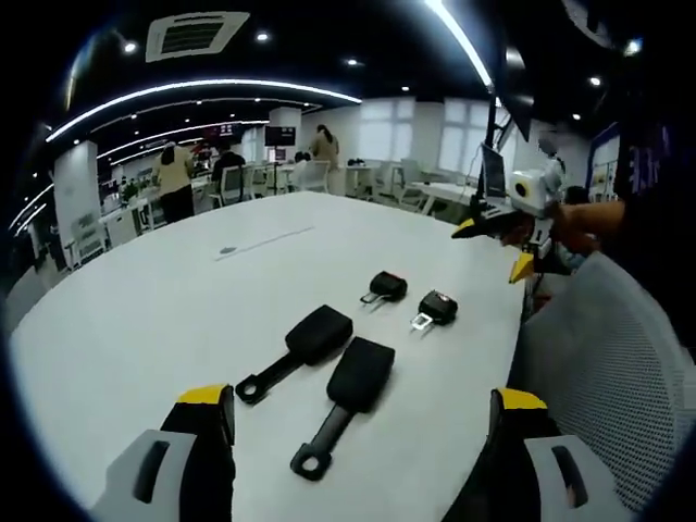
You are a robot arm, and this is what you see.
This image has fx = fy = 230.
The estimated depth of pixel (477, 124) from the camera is 121.1 inches.
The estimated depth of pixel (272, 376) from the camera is 8.6 inches.
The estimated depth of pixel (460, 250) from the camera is 20.7 inches.
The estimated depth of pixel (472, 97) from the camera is 113.8 inches.
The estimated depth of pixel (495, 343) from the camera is 10.8 inches.
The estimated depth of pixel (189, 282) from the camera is 14.3 inches.
